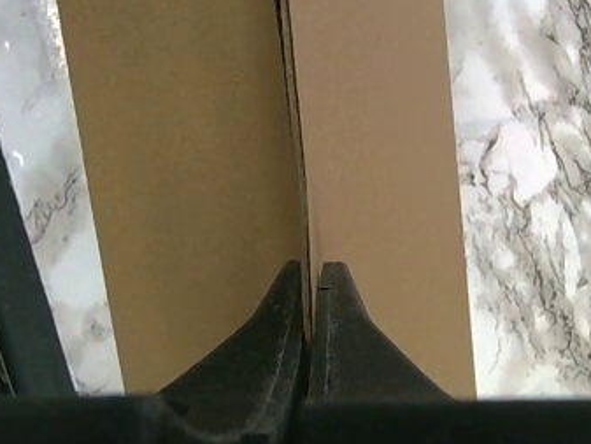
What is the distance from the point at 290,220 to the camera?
154mm

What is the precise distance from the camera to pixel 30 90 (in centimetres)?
34.8

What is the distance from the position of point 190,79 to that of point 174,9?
0.02m

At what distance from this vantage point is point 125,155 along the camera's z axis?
170 millimetres

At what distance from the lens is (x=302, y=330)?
0.11 metres

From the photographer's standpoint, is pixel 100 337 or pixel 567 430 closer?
pixel 567 430

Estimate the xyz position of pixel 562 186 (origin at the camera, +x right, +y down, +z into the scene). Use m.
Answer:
(0.143, -0.019, 0.358)

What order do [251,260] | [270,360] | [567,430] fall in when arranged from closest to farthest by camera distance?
[567,430]
[270,360]
[251,260]

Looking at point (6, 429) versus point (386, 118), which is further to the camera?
point (386, 118)

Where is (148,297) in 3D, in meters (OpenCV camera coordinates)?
(-0.037, 0.019, 0.178)

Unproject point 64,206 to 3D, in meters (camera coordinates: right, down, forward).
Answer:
(-0.116, -0.008, 0.356)

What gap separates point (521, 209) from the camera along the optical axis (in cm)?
36.0

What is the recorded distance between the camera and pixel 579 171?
357 mm

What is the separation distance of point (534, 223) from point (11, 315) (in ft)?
0.91

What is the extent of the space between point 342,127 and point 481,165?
0.21 meters

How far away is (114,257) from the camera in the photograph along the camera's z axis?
0.18 metres

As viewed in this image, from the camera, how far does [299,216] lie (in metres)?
0.15

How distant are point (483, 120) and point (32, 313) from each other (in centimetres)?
25.3

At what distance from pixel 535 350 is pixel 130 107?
283 mm

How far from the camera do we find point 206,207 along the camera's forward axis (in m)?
0.17

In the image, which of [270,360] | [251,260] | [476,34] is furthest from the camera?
[476,34]

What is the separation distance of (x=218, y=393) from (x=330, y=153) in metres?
0.09

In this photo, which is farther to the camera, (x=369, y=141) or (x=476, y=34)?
(x=476, y=34)
